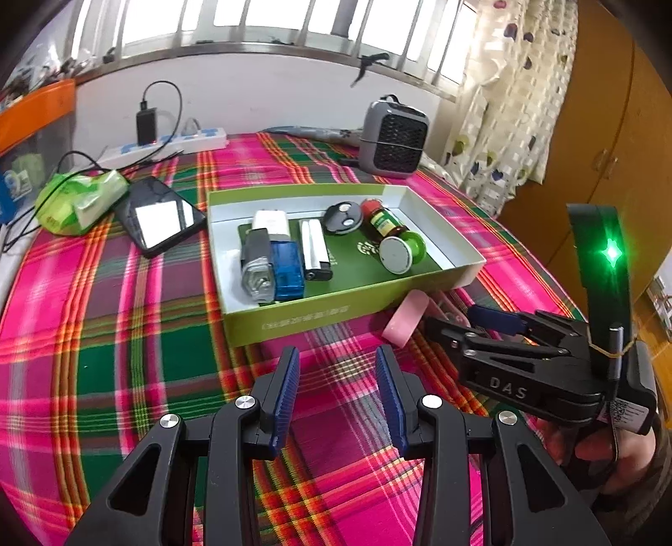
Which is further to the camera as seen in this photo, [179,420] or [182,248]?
[182,248]

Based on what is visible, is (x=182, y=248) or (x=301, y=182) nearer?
(x=182, y=248)

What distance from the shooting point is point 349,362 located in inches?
6.43

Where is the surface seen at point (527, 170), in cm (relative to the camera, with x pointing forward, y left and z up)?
(72.6, -74.8, 44.9)

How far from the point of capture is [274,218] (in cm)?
21.9

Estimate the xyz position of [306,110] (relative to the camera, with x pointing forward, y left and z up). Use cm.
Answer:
(50.4, 6.6, 41.0)

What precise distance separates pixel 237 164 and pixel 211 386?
1.077 feet

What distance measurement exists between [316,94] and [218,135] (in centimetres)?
26.5

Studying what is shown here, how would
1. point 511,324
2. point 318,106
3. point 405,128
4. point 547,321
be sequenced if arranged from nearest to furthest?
point 547,321
point 511,324
point 405,128
point 318,106

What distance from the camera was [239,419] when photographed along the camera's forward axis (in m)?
0.068

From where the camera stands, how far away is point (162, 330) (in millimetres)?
146

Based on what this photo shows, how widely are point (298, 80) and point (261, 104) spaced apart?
0.326 feet

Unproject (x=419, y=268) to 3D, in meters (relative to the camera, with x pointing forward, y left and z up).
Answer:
(0.248, -0.084, 0.017)

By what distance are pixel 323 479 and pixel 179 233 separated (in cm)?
22.3

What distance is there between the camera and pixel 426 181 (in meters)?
0.459

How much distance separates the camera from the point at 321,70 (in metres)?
0.438

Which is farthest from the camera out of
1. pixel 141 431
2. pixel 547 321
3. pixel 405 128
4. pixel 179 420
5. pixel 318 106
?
pixel 318 106

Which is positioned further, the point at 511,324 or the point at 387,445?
the point at 511,324

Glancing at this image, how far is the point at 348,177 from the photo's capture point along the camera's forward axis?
1.223ft

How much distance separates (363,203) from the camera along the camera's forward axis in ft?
0.867

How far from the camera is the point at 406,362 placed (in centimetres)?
17.2

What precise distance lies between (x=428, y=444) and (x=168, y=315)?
0.572 feet

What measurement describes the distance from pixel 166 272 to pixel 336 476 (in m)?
0.191
